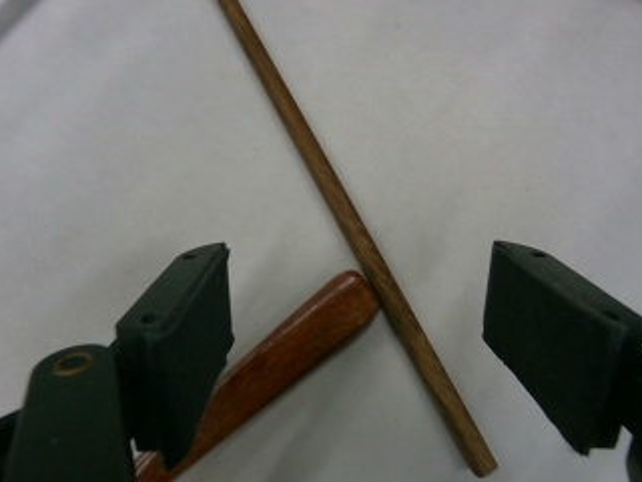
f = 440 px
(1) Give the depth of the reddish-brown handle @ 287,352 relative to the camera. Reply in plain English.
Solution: 4.7 in or so.
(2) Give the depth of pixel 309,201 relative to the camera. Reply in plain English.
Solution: 5.2 in or so.
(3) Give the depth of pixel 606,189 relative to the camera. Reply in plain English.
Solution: 5.5 in or so.
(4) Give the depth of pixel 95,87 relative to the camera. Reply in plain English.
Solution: 5.1 in or so.
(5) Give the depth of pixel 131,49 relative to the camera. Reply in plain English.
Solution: 5.2 in or so.
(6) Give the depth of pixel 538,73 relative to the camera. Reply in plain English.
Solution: 5.7 in or so.
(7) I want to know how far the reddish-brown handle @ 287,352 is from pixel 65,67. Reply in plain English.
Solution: I get 4.2 in.
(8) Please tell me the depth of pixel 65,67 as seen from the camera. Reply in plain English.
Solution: It's roughly 5.1 in from the lens.
